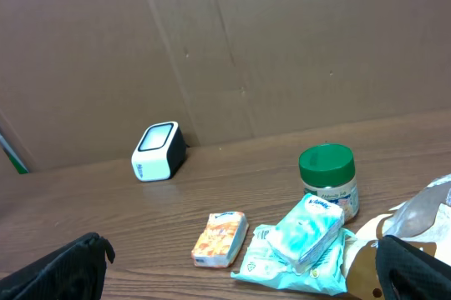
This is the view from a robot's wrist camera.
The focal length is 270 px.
Up or down in the image to point at the teal wipes pack located at column 267, row 271? Answer in a sentence. -> It's down.
Determine the left-right offset of the teal wipes pack located at column 267, row 271 from the fingertips. Tell me briefly. -> Probably 0.020 meters to the right.
How much more must the gripper move forward for its fingers to be level with the teal wipes pack located at column 267, row 271? Tell me briefly. -> Approx. 0.131 meters.
